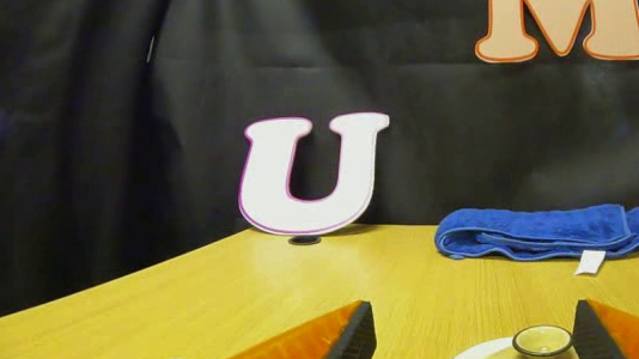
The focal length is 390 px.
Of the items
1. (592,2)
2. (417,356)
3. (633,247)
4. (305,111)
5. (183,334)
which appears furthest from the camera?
(305,111)

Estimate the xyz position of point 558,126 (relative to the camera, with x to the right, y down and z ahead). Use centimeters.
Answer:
(41.8, -10.5, 57.4)

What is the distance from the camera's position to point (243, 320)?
34.8cm

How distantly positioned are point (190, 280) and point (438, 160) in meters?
0.49

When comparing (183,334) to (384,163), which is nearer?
(183,334)

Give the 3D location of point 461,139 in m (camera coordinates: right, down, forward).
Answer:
(0.259, -0.083, 0.664)

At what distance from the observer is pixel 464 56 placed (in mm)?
633

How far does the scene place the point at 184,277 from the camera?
0.47m

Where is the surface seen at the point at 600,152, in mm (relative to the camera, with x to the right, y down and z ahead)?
(493, -48, 545)

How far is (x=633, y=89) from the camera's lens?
49.0 cm

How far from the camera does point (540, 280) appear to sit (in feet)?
1.18

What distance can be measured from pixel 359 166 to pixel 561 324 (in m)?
0.52

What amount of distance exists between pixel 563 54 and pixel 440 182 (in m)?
0.36

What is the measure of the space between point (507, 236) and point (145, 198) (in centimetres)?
72.7

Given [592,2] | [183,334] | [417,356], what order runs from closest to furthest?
[417,356]
[183,334]
[592,2]

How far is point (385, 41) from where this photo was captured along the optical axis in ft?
2.30

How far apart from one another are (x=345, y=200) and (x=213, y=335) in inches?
17.64

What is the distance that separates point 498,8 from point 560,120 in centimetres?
26.7

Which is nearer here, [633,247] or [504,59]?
[633,247]

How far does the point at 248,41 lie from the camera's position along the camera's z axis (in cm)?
82.1

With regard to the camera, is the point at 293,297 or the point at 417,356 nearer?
the point at 417,356

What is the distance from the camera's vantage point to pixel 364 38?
2.365 feet

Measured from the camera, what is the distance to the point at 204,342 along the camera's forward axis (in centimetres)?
29.6
